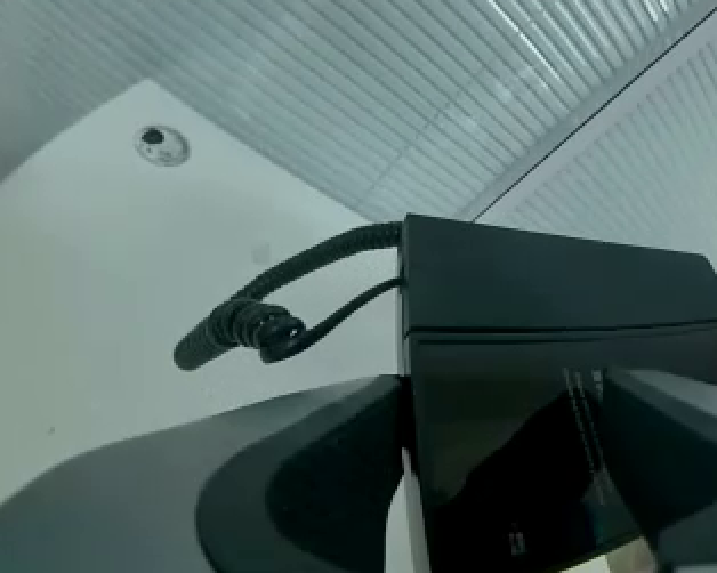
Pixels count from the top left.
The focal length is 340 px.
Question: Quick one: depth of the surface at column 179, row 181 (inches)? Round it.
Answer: 15 inches

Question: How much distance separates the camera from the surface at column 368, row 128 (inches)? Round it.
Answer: 18 inches

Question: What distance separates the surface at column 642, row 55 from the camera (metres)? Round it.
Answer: 0.29 metres

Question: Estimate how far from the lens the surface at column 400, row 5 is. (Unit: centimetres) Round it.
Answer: 33 centimetres

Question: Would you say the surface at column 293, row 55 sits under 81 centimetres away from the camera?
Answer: yes

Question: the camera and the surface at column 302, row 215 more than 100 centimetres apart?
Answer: no

